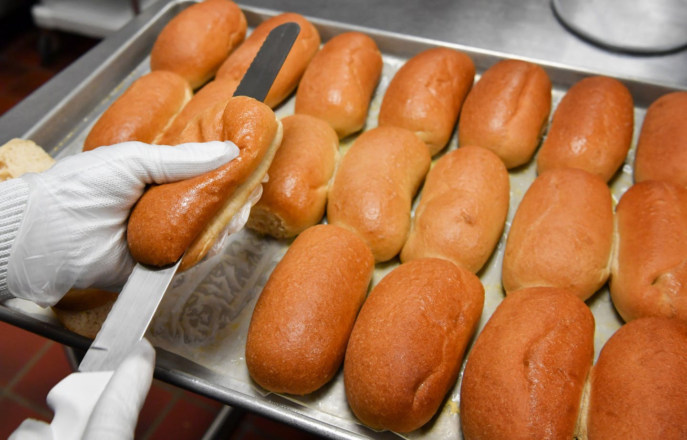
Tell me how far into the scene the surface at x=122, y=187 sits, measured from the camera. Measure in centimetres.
41.6 centimetres
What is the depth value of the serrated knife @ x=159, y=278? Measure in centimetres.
41.2 centimetres
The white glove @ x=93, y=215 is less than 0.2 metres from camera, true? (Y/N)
N
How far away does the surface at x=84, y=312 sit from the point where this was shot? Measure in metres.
0.472 metres
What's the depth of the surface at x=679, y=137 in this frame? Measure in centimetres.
52.2 centimetres
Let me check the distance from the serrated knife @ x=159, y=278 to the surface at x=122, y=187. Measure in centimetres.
6.1 centimetres
